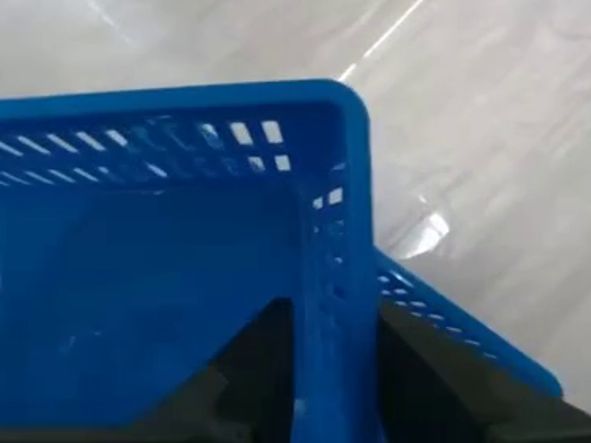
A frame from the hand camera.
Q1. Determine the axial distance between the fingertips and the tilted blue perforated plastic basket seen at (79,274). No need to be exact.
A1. 7 centimetres.

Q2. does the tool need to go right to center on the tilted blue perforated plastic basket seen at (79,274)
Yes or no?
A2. No.

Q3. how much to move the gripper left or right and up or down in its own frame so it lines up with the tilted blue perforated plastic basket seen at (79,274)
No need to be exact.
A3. Left by 8 centimetres, down by 2 centimetres.

